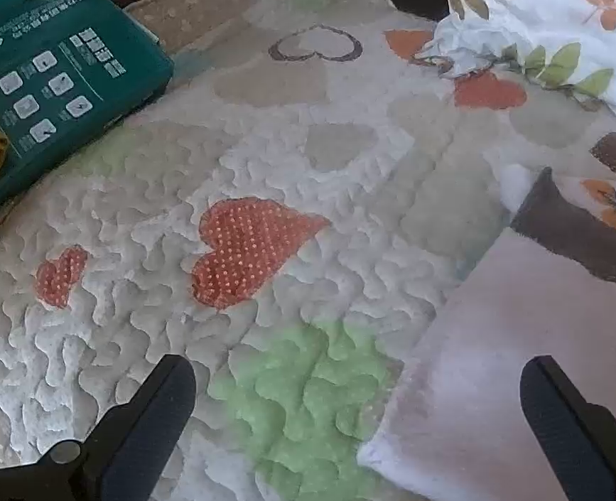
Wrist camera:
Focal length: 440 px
Do you think pixel [266, 342] or pixel [543, 79] is closer to the camera?
(A) pixel [266, 342]
(B) pixel [543, 79]
(A) pixel [266, 342]
Given 3.1 in, is pixel [11, 444] nearer the camera than that?
(A) No
(B) Yes
(A) No
I want to know how far pixel [11, 444] is from pixel [543, 79].
(A) 13 in
(B) 23 in
(B) 23 in
Guess how far pixel [4, 101] is from the lens.
(A) 31 in
(B) 12 in
(C) 7 in
(D) 19 in
(B) 12 in
What's the distance from my viewpoint to pixel [458, 418]?
(A) 4 in
(B) 7 in
(B) 7 in
Tell me the distance between the camera and pixel [523, 308].
(A) 8 in
(B) 12 in
(A) 8 in
Between pixel [458, 418] and pixel [523, 308], what's the distance?
(A) 3 in
(B) 1 in
(C) 2 in
(A) 3 in
